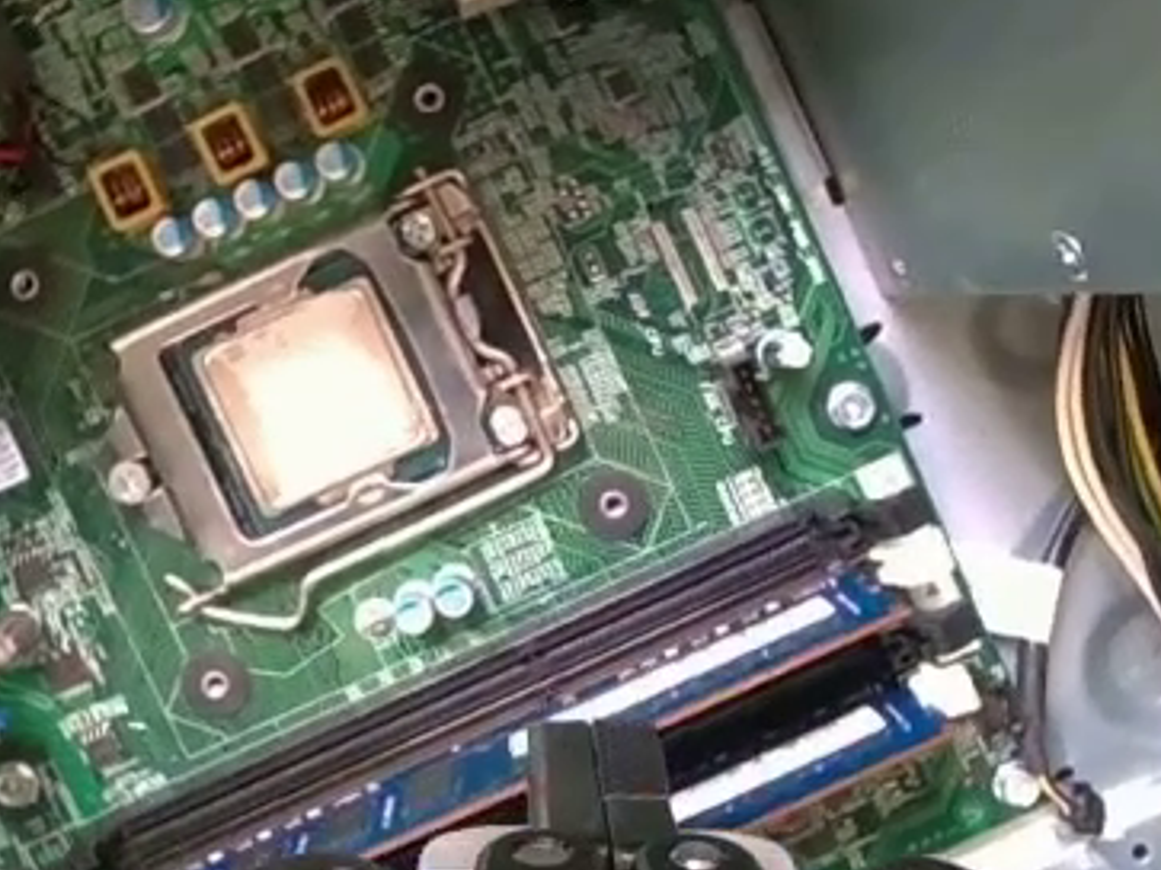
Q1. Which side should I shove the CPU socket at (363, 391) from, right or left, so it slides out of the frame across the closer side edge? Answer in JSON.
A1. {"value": "right"}

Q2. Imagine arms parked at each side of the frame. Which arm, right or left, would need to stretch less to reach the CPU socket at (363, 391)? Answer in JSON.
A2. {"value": "left"}

